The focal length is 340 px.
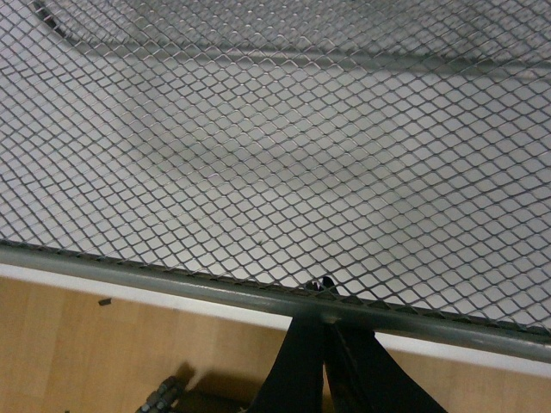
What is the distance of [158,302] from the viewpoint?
0.896 feet

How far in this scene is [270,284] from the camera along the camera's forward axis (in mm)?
90

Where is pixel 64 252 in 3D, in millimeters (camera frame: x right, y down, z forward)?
(-56, 11, 90)

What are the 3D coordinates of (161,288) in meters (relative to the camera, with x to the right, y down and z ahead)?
(-0.028, 0.019, 0.084)

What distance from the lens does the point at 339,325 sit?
0.078 metres

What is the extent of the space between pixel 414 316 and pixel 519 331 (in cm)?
2.3

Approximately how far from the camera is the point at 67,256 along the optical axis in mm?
89

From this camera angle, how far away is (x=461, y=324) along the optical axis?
3.05 inches

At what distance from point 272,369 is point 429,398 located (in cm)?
2.9

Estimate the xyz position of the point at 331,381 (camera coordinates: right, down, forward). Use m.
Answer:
(0.014, 0.042, 0.083)

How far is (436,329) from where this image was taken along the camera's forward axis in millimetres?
78

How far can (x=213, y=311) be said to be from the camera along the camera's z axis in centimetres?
25.5

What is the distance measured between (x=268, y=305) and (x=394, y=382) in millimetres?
32

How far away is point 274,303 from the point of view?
83 millimetres

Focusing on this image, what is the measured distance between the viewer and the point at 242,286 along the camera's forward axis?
0.085 m
